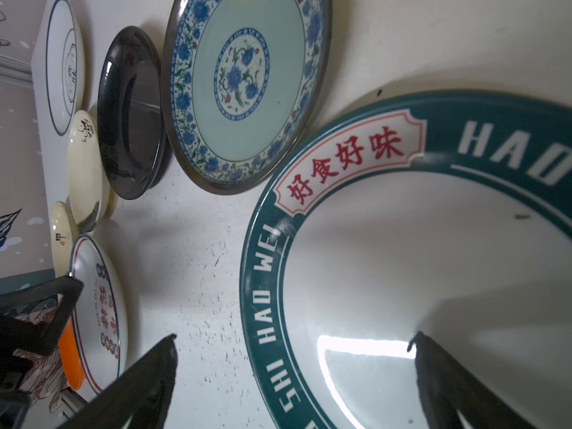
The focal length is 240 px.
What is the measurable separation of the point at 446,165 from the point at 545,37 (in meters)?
0.047

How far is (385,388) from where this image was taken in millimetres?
113

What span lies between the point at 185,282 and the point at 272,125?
15.7 cm

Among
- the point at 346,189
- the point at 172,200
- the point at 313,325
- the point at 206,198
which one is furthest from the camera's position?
the point at 172,200

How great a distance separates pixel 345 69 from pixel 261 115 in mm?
57

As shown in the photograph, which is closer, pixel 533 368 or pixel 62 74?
pixel 533 368

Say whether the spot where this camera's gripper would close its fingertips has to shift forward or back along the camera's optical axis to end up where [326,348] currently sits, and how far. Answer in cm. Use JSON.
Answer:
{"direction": "forward", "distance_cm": 3.7}

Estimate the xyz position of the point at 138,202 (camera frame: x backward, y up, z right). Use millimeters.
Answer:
(-277, 12, -164)

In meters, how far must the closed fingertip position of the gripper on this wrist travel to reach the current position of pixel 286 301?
0.050

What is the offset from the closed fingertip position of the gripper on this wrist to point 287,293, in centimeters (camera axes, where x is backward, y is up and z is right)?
(-4.9, 0.5, -0.2)

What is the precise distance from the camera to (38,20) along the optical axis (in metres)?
0.520

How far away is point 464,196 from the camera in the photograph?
3.45 inches

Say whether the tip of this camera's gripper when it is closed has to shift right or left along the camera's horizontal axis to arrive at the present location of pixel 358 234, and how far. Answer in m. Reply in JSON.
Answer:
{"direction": "right", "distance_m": 0.032}

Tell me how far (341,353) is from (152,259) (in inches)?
8.62

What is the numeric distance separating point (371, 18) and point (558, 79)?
0.245 ft

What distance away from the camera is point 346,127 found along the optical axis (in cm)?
10.3

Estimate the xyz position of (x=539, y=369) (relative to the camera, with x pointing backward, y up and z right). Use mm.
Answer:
(-79, -50, 87)

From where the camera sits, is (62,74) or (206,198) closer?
(206,198)

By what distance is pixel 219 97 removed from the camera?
0.575ft

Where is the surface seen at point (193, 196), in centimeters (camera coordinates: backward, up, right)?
(-20.9, 1.5, -7.8)

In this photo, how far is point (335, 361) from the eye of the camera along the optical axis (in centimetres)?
12.9

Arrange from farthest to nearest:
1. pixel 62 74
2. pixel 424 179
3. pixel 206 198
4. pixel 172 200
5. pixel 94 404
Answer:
pixel 62 74 > pixel 172 200 > pixel 206 198 > pixel 424 179 > pixel 94 404

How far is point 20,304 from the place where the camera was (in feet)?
0.598

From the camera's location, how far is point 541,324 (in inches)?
3.11

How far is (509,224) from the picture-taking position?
0.080 m

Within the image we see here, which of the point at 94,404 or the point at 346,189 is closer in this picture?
the point at 94,404

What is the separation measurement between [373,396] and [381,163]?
10.5 centimetres
